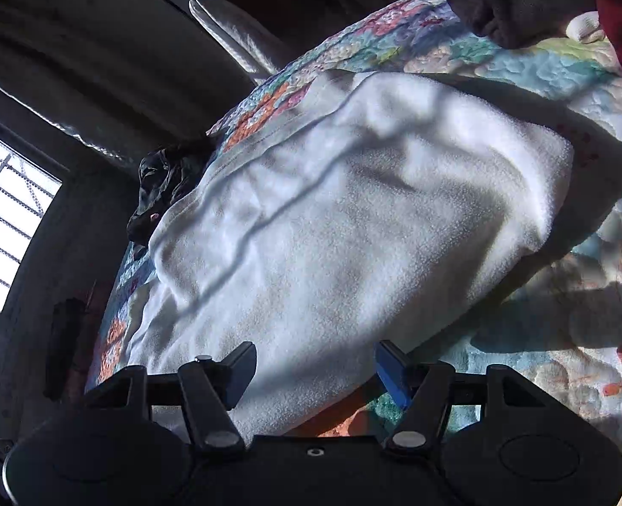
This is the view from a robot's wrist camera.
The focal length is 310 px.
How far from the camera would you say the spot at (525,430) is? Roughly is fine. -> 5 centimeters
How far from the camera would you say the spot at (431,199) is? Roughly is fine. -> 16 centimeters
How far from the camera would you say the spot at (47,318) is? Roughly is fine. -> 83 centimeters
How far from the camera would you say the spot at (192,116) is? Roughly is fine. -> 121 centimeters
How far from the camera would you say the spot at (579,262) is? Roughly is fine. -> 13 centimeters
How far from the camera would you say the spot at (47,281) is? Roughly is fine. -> 87 centimeters
